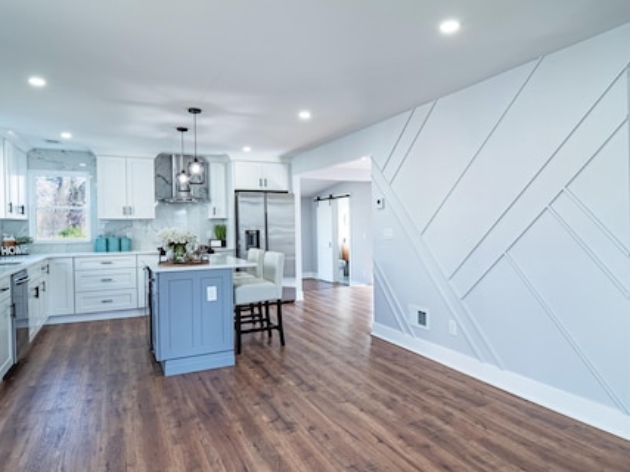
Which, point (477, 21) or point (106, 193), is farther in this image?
point (106, 193)

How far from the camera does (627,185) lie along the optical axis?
250 cm

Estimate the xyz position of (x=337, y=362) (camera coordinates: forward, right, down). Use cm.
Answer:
(407, 22, 124)

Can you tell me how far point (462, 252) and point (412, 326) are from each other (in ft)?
3.55

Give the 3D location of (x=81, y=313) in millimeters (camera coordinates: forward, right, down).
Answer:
(5964, -3316, 1104)

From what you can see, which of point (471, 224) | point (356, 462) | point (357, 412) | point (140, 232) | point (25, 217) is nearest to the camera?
point (356, 462)

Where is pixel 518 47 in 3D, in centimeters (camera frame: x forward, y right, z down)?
(285, 141, -130)

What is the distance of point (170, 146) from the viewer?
20.1 feet

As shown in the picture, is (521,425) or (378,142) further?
(378,142)

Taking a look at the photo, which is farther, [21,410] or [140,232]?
[140,232]

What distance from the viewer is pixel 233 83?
3.51 meters

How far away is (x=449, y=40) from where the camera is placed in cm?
273

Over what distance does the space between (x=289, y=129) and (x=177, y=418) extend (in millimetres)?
3504

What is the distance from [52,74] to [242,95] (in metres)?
1.50

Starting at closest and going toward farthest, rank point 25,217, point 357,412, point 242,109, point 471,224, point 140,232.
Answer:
1. point 357,412
2. point 471,224
3. point 242,109
4. point 25,217
5. point 140,232

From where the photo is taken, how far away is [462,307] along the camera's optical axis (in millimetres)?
3725

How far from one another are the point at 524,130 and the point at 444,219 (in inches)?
41.8

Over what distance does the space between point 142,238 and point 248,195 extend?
1.87m

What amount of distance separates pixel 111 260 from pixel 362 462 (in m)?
5.01

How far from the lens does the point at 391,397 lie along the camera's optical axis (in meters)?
3.20

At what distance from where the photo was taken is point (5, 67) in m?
3.15

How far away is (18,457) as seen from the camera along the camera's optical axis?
2447mm

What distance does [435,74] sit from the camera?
3328 mm
